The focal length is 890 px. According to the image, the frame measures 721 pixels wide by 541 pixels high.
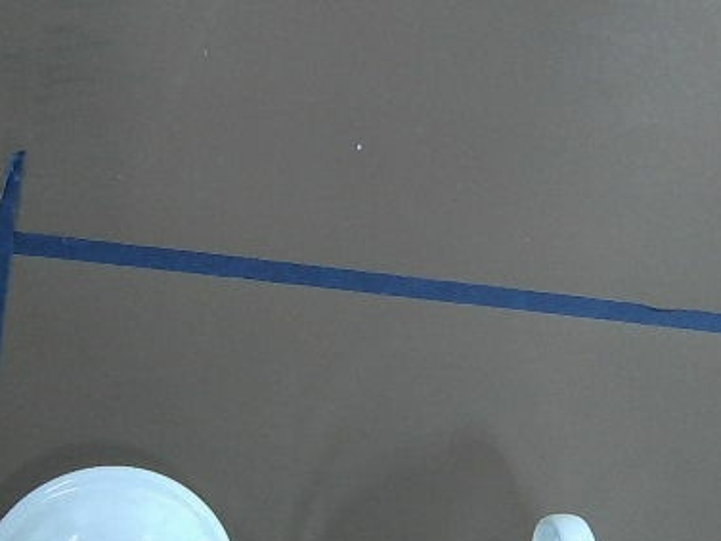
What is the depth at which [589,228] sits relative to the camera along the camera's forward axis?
42.3 centimetres

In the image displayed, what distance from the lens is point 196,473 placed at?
399mm

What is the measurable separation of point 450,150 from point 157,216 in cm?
13.7

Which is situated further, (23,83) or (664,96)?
(664,96)

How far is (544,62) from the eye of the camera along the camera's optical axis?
16.86 inches

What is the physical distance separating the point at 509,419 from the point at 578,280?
0.075m

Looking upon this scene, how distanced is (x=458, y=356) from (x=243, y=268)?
106 mm

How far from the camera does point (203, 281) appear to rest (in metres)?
0.405

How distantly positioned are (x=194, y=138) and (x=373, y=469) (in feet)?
0.560

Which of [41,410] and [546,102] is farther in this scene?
[546,102]

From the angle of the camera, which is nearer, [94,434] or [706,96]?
[94,434]

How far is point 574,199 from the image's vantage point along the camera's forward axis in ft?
1.391

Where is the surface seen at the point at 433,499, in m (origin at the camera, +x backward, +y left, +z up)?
(-0.406, -0.034, -0.107)

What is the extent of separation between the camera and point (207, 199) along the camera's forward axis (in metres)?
0.409

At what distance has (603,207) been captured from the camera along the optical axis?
425mm

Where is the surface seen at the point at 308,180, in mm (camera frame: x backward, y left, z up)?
(-413, 23, 41)

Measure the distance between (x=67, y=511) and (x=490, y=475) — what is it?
0.611 feet

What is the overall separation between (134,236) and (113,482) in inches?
4.25

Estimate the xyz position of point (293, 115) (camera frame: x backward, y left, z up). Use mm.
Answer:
(-415, 30, 71)

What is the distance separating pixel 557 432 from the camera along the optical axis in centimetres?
41.4

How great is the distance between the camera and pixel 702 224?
429mm
